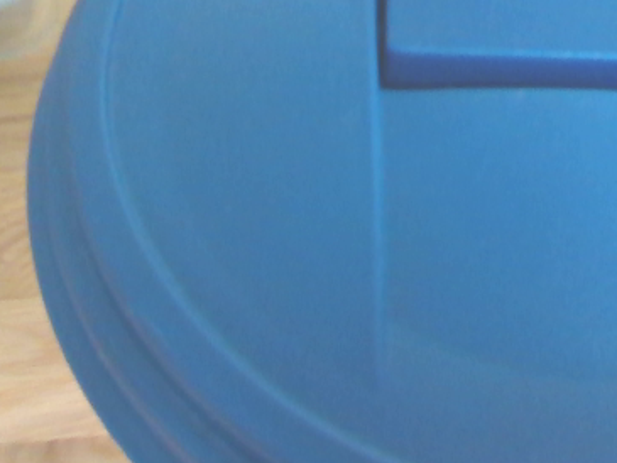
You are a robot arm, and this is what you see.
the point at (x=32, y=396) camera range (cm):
34.5
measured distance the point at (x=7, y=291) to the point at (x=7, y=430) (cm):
4.9
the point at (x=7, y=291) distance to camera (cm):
35.9
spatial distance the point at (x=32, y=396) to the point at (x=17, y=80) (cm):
12.4
